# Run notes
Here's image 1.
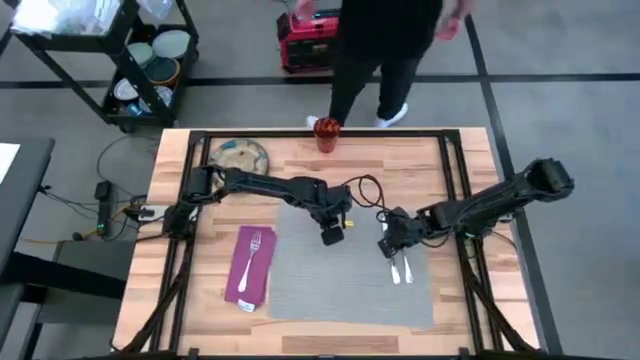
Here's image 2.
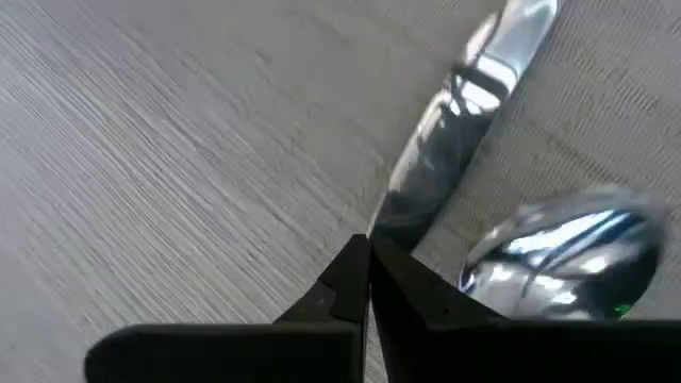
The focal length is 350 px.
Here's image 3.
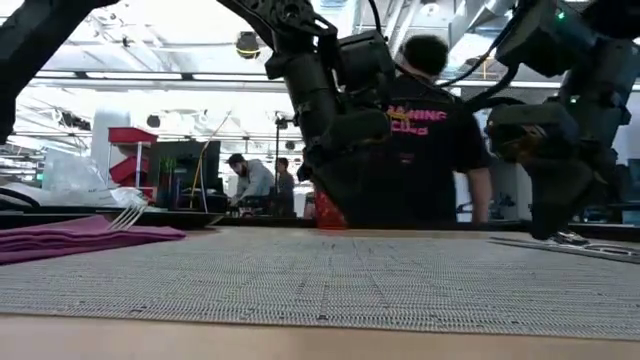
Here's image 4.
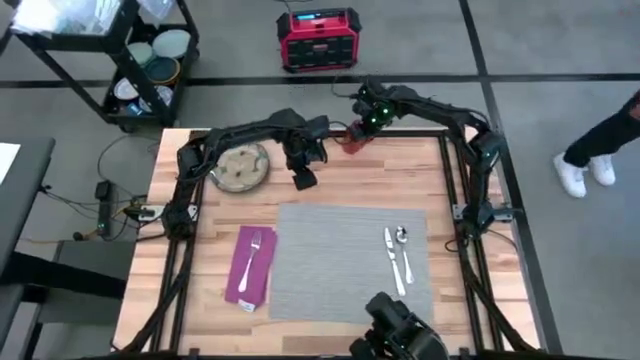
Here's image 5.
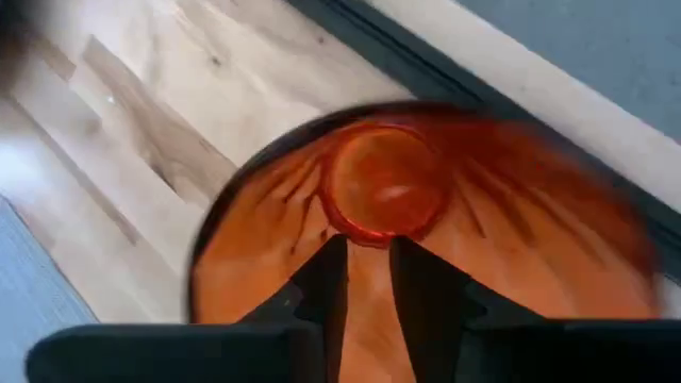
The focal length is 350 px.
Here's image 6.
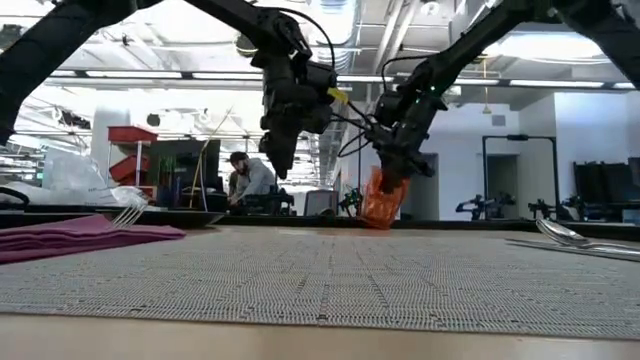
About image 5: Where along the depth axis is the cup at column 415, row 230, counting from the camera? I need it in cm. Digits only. 17.6
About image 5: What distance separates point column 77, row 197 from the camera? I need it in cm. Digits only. 26.3
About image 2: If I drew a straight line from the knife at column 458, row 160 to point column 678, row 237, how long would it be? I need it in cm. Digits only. 5.9
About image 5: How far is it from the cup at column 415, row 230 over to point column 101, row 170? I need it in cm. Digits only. 22.9
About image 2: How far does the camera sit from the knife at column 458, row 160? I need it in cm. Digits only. 10.5
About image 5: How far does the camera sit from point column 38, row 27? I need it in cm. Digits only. 26.6
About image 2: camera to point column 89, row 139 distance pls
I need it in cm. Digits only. 16.1
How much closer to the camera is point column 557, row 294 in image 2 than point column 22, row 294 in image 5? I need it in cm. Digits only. 19.4
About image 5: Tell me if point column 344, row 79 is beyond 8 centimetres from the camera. Yes.
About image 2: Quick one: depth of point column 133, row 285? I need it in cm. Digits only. 16.2
